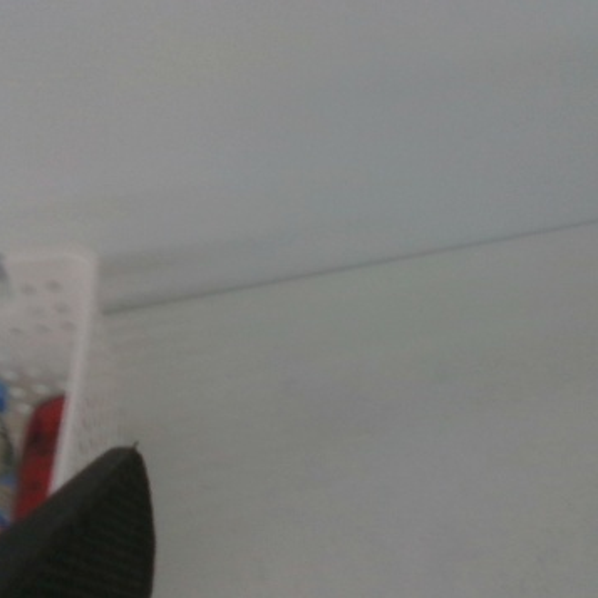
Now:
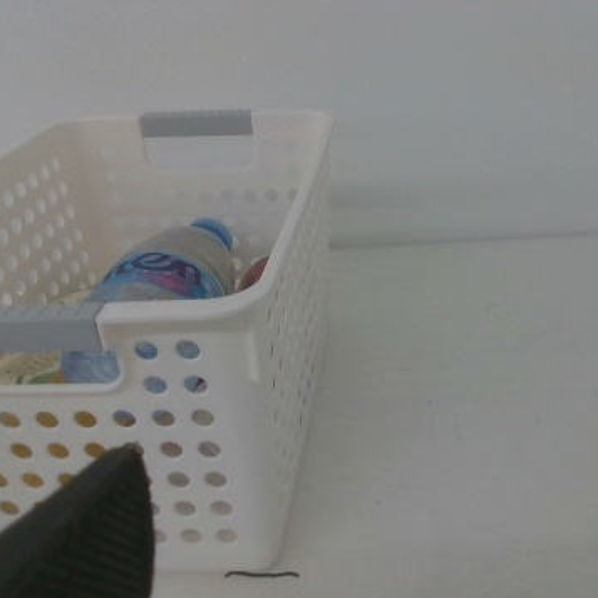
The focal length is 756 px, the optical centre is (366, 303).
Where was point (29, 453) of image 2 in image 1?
out of view
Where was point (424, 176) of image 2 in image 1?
[210, 235]
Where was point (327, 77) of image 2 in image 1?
[85, 159]
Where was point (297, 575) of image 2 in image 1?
out of view
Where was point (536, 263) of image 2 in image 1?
[330, 316]
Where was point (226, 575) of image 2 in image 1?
out of view
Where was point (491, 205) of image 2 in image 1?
[282, 251]
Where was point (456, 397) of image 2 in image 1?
[259, 518]
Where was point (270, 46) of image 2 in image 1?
[13, 136]
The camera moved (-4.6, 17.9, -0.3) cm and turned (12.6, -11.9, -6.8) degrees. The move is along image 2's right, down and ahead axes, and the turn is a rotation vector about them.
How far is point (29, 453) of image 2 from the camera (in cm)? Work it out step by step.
Match in image 1: out of view, so can't triangulate
Depth ≈ 30.3 cm
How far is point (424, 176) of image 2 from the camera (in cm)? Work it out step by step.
Match in image 1: (210, 235)
Lens distortion: small
With the camera's turn undone = (210, 235) rotated by (-12.6, 11.9, 6.8) degrees = (368, 393)
Shift in y = 393 - 176 = 217 px
Pixels from centre = 393 - 303 = 90 px
Depth = (focal length × move down - pixels from centre × move ahead) / shift = (756 × 17.9 - 90 × (-0.3)) / 217 = (13532.4 - (-27)) / 217 = 13559.4 / 217 = 62.5 cm
